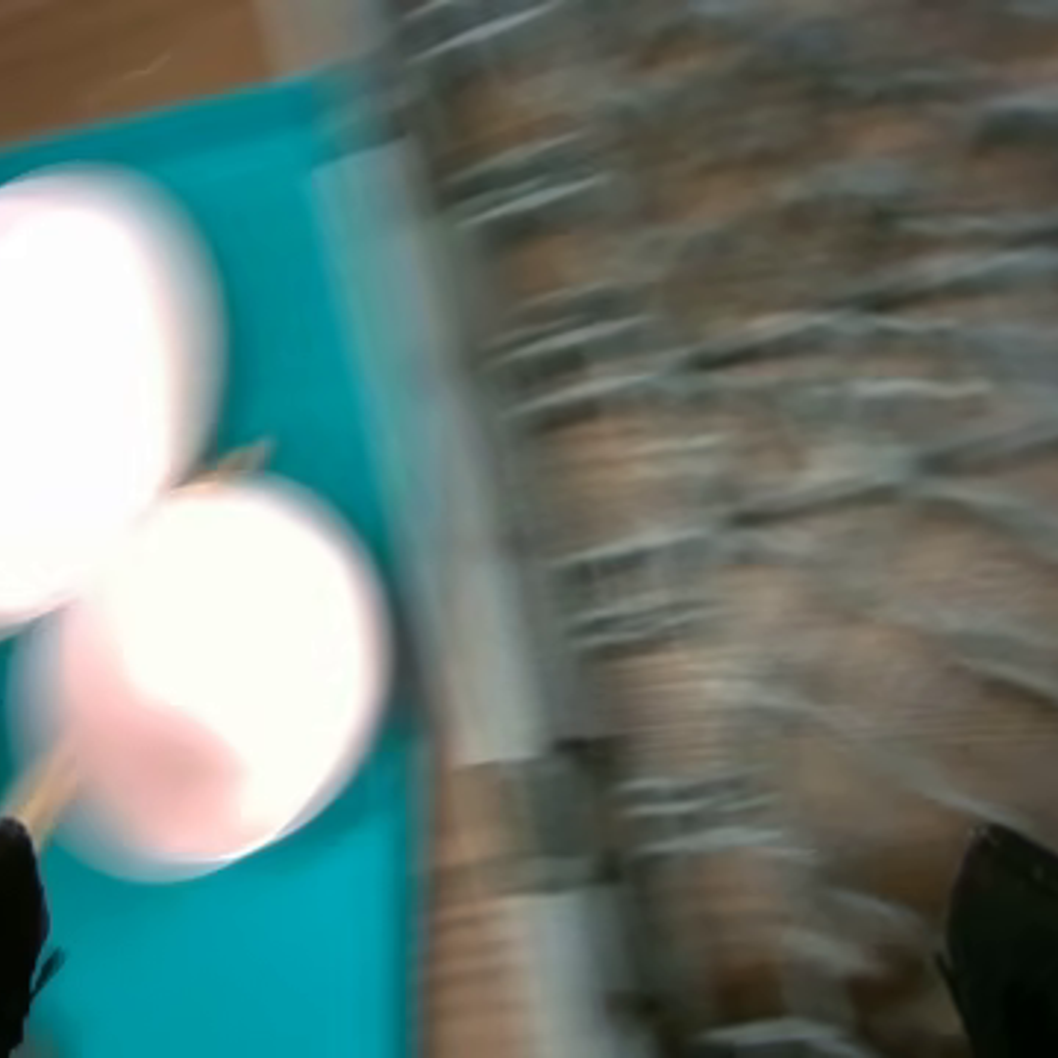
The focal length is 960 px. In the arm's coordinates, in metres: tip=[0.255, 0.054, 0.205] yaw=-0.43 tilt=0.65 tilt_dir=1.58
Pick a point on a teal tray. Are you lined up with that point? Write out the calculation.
Teal tray: at (248, 959)
Spot straight below the gripper: (704, 737)
Gap right in the picture ≈ -0.158 m
Gap up in the picture ≈ -0.081 m
Picture right, in the arm's axes = (cos(yaw), sin(yaw)) = (cos(-0.43), sin(-0.43)) = (0.909, -0.417)
Picture up, in the arm's axes = (-sin(yaw), cos(yaw)) = (0.417, 0.909)
Move = gap right × picture right + gap up × picture up = -0.158 × (0.909, -0.417) + (-0.081) × (0.417, 0.909) = (-0.177, -0.008) m
Target = tip + move = (0.255, 0.054) + (-0.177, -0.008) = (0.078, 0.046) m
Distance to move = √((-0.177)² + (-0.008)²) = 0.177 m
Lined up (within 0.02 m)? 0.177 ≥ 0.02, so no
